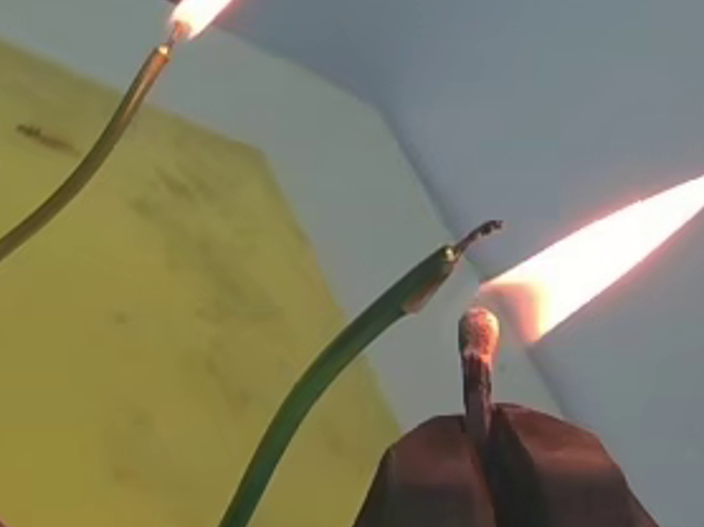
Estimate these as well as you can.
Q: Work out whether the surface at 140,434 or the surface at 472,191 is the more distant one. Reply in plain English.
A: Of the surface at 140,434 and the surface at 472,191, the one farther from the camera is the surface at 472,191.
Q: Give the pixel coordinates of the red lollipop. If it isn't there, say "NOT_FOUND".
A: NOT_FOUND
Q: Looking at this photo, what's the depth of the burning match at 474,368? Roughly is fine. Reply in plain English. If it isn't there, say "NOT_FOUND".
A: Measured from the camera, the burning match at 474,368 is 10 cm away.
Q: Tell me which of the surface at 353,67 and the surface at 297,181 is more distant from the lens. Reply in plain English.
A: Between the surface at 297,181 and the surface at 353,67, the one that lies farther from the camera is the surface at 353,67.
